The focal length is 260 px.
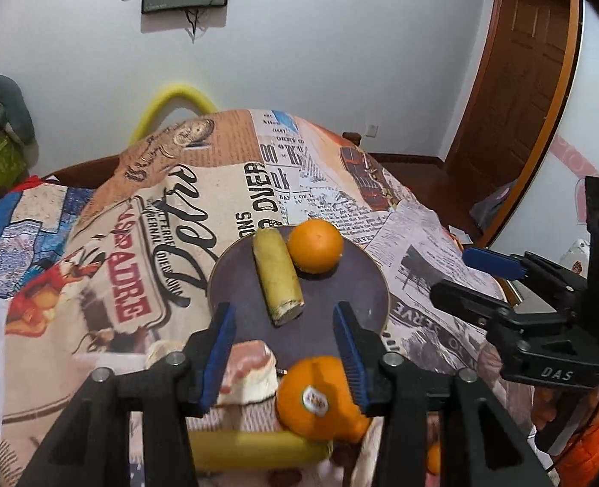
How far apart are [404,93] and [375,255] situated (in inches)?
68.14

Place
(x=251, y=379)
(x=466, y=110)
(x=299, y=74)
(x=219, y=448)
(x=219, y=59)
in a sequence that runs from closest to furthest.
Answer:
1. (x=219, y=448)
2. (x=251, y=379)
3. (x=219, y=59)
4. (x=299, y=74)
5. (x=466, y=110)

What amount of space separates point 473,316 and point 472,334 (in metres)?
0.238

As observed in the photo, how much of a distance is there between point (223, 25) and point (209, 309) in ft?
4.329

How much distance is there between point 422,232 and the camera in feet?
1.340

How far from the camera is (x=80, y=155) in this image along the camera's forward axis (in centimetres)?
102.3

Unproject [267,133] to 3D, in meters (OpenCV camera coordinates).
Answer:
(-0.070, -0.244, 0.546)

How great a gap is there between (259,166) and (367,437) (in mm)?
436

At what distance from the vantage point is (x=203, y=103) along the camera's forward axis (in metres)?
1.156

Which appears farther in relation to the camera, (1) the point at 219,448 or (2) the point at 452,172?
(2) the point at 452,172

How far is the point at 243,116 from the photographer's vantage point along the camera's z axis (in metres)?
0.558

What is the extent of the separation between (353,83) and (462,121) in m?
1.113

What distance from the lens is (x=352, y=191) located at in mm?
478

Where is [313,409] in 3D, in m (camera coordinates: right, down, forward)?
(0.010, 0.107, 0.146)

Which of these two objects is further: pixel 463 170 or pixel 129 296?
pixel 463 170

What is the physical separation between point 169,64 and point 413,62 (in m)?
1.514

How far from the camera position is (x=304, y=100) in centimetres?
137.7

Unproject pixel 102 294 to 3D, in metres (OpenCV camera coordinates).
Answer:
(-0.215, 0.057, 0.225)

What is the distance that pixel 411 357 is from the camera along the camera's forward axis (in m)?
0.241

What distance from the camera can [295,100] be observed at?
1.358m

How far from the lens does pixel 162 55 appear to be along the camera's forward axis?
897mm

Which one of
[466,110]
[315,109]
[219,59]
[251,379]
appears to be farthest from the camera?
[466,110]

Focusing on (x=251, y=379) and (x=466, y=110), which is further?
(x=466, y=110)
